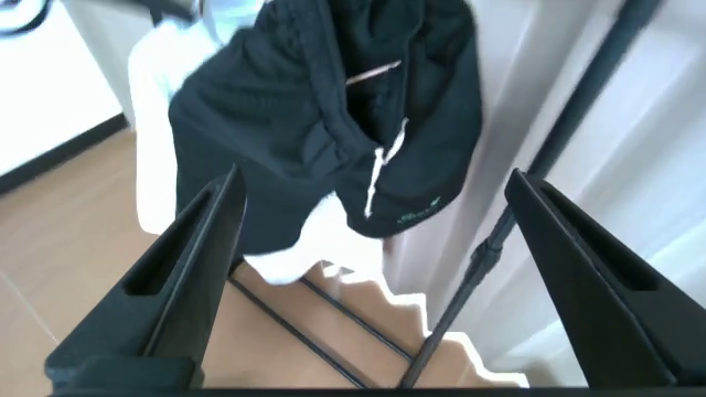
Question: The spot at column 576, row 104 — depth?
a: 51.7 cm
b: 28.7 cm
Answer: b

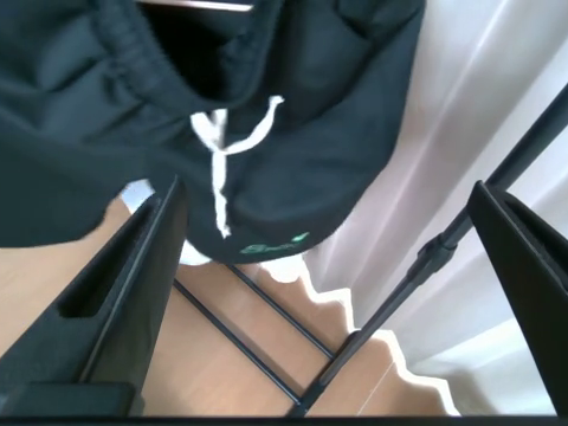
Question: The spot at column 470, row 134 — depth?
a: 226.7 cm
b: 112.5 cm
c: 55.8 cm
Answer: c

